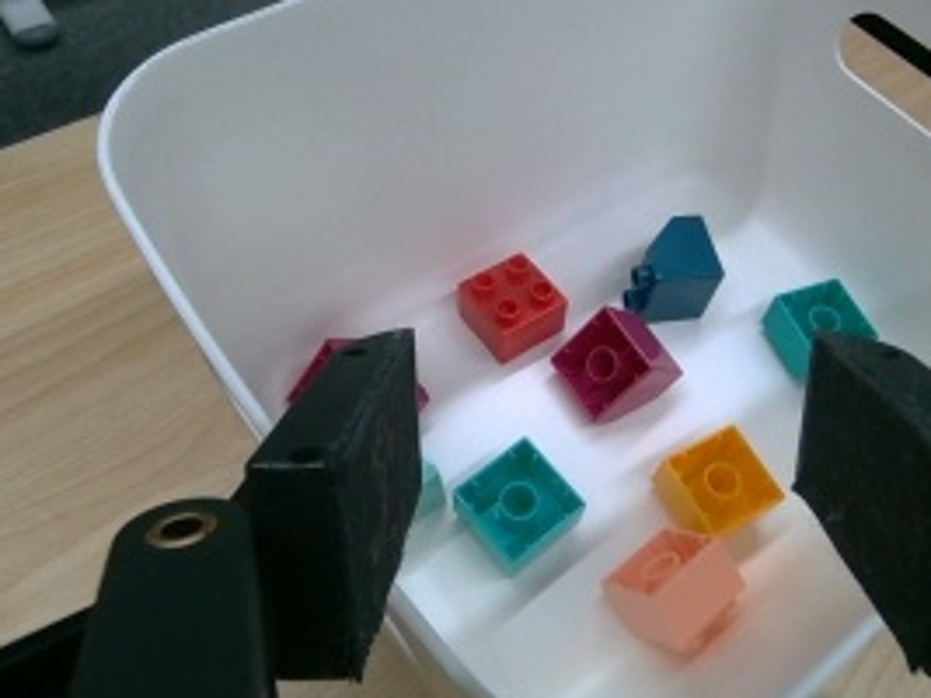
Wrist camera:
Which side is the teal square block at <810, 308> on compared to the white bin at <559, 85> in the image, right or left?
[A] left
[B] right
[B]
If the red studded block at <514, 301> were picked up and set down at the teal square block at <810, 308>, which way would it have moved across the image: left or right?
[A] right
[B] left
[A]
Quick check: is the red studded block at <514, 301> less than 8 cm wide?
[A] No
[B] Yes
[B]
